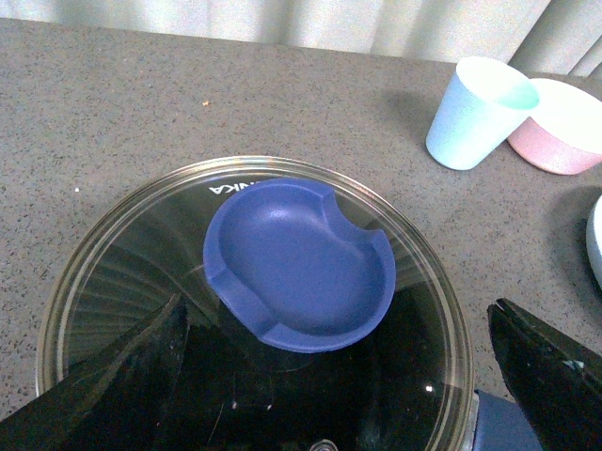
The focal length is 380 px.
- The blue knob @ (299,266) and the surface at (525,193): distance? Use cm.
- 33.9 cm
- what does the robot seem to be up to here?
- probably reaching to grasp the lid
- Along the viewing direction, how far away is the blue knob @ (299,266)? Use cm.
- 12.1 cm
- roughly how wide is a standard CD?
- A standard CD is 12 cm across.
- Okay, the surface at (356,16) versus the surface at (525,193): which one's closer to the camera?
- the surface at (525,193)
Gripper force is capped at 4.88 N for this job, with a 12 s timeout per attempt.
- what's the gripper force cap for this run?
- The gripper force is capped at 4.88 N.
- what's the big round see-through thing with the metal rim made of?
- It looks like tinted glass with a metal rim.
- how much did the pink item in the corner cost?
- can't tell from a photo
